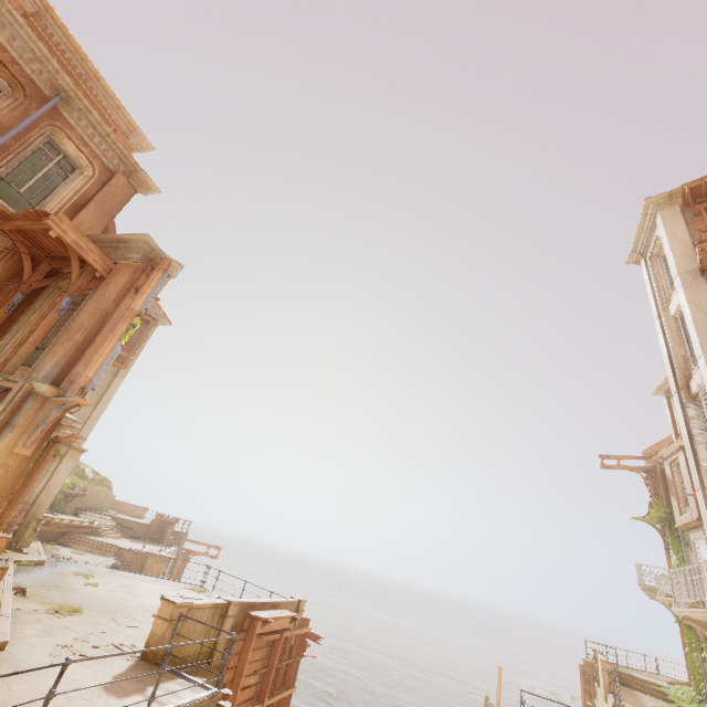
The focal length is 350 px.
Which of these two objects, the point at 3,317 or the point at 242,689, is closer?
the point at 3,317

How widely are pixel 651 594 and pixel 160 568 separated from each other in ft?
97.6

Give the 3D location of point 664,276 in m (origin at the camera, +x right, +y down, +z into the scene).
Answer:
(14.61, -3.61, 16.61)

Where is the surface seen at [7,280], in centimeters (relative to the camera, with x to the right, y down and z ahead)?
(-951, -202, 970)

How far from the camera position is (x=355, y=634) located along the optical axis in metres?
62.8

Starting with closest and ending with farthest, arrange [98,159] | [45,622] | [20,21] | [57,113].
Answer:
[45,622] → [20,21] → [57,113] → [98,159]

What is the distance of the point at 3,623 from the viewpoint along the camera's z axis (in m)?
7.54

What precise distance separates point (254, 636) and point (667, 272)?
22.5 meters

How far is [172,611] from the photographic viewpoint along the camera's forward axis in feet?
27.8

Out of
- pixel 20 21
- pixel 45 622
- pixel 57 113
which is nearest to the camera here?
pixel 45 622

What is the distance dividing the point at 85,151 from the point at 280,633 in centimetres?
1743

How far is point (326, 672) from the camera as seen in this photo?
38500mm

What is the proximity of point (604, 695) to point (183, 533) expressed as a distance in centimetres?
3102

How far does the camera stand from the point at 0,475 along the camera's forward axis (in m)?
7.06

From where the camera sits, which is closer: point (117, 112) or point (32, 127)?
point (32, 127)

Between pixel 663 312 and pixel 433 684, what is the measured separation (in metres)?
52.9

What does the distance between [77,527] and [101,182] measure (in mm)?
21584

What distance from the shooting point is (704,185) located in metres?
14.1

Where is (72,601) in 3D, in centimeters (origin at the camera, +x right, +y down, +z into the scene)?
(-866, 763, 1088)

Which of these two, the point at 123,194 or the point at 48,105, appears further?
the point at 123,194

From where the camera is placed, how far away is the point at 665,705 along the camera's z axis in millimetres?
17219

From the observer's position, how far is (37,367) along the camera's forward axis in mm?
8242

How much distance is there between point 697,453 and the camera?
1270cm
